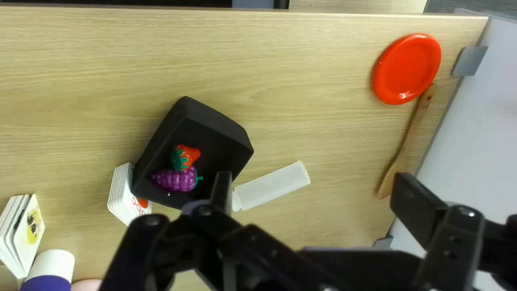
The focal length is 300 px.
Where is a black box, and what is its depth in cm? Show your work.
Location: (218, 144)
Edges: (164, 205), (222, 114)
Size in pixels = √((222 − 164)² + (205 − 114)²) = 108 px
Physical size ≈ 18.0 cm
Depth = focal length × physical size / size in pixels = 300 × 18.0 / 108 = 50.0 cm
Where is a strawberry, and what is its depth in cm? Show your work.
Location: (185, 154)
Edges: (173, 167), (191, 147)
Size in pixels = √((191 − 173)² + (167 − 147)²) = 27 px
Physical size ≈ 4.4 cm
Depth = focal length × physical size / size in pixels = 300 × 4.4 / 27 = 48.9 cm
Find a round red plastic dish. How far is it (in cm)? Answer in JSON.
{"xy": [406, 67], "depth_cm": 55.5}
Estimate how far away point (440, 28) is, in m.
0.532
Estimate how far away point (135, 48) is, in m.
0.418
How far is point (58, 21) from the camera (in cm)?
37.6
